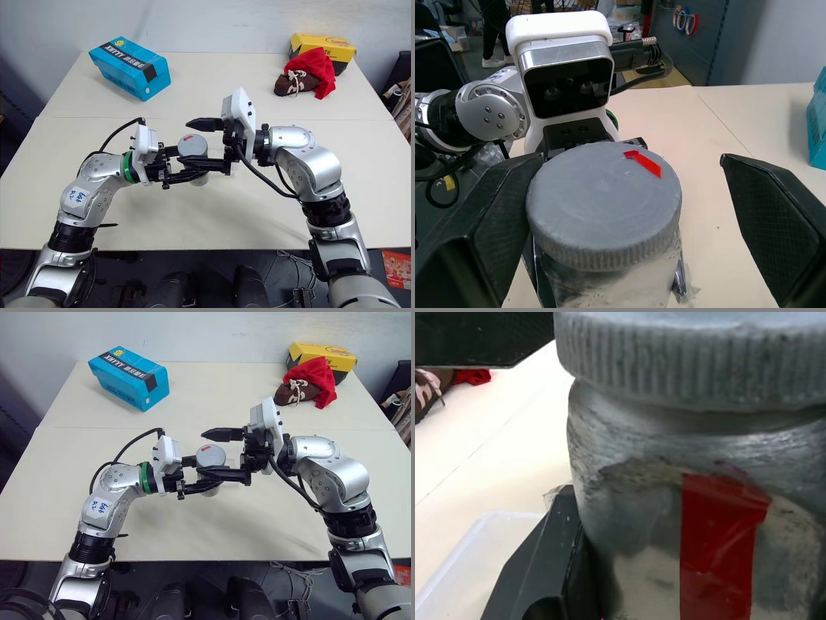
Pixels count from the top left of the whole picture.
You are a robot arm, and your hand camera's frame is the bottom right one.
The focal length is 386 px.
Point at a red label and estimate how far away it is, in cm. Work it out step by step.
Position in the image: (717, 537)
Endpoints: (681, 578), (752, 581)
Apparent span = √((752 - 681)² + (581 - 578)²) = 71 px
Actual span ≈ 1.1 cm
Distance from the camera = focal length · actual span / apparent span = 386 · 1.1 / 71 = 6.0 cm
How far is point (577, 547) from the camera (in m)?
0.07
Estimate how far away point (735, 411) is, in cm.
5.1
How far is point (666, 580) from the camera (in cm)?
6.2
